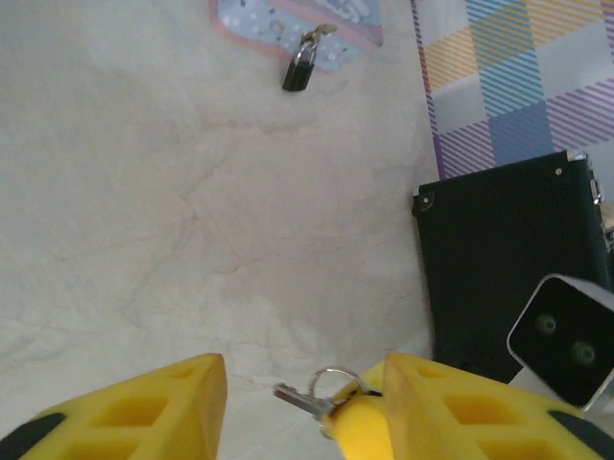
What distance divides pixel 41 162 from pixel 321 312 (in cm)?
26.7

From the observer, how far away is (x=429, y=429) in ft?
0.214

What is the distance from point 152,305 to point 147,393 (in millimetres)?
203

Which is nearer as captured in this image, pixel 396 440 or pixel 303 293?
pixel 396 440

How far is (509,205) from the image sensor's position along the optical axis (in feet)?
1.478

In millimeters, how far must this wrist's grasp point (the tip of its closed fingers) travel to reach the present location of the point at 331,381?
307

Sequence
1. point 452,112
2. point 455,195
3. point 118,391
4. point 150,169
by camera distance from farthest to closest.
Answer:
1. point 452,112
2. point 455,195
3. point 150,169
4. point 118,391

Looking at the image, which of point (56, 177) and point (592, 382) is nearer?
point (592, 382)

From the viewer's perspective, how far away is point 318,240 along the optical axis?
0.394 m

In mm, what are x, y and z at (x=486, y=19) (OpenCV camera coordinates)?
(321, -368, 646)

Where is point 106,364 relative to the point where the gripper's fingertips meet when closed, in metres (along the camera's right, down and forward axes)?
(-0.122, 0.048, 0.140)

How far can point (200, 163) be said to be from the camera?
304 mm

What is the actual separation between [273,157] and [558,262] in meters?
0.337

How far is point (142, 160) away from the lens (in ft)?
0.885

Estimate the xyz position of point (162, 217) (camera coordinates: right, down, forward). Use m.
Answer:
(-0.101, -0.010, 0.274)

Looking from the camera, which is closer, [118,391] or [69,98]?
[118,391]

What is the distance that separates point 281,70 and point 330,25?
69 millimetres

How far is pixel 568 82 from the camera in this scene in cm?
57.1

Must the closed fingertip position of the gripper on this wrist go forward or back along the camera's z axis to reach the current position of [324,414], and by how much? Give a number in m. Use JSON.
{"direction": "forward", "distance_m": 0.032}

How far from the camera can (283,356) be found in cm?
33.6

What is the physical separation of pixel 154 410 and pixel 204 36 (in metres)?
0.332

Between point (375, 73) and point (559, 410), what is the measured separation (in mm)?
543

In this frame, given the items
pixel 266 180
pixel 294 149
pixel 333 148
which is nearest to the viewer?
pixel 266 180

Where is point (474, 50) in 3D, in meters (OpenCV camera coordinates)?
(0.307, -0.322, 0.663)

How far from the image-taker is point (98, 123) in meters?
0.251

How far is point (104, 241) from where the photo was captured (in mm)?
243

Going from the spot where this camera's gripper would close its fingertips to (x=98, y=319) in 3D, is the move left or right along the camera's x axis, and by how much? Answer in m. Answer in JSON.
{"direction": "left", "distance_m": 0.128}
